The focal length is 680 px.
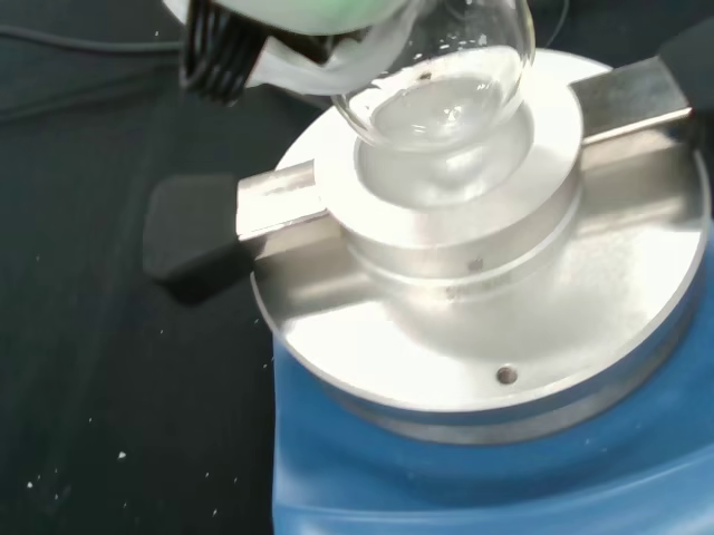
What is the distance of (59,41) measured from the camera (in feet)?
1.70

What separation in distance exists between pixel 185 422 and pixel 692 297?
216 mm

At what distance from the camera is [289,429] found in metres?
0.23

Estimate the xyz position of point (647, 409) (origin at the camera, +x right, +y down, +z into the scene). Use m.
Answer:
(0.084, 0.041, 0.200)

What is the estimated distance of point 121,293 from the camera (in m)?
0.36

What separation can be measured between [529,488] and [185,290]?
115 millimetres

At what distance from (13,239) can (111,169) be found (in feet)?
0.23

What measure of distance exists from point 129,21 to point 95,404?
0.32 m

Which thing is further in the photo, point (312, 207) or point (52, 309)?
point (52, 309)

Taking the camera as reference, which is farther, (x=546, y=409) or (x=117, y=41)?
(x=117, y=41)

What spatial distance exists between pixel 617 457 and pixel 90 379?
250 mm

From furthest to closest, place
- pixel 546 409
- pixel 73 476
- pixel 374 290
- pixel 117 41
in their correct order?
1. pixel 117 41
2. pixel 73 476
3. pixel 374 290
4. pixel 546 409

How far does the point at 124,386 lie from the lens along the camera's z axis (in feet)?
1.08

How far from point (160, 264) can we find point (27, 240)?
0.25 m

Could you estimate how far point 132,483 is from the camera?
0.30 m

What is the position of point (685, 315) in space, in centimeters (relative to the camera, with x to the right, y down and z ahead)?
(9.3, 1.4, 19.7)

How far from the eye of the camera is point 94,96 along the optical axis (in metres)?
0.47

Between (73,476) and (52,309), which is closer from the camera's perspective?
(73,476)

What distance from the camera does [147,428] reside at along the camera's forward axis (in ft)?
1.02

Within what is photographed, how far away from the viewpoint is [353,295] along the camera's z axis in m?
0.21

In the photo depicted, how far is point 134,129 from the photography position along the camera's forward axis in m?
0.44

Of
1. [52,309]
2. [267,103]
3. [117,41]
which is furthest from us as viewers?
[117,41]

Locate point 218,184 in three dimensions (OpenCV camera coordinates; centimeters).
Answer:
(-4.5, -2.7, 21.8)
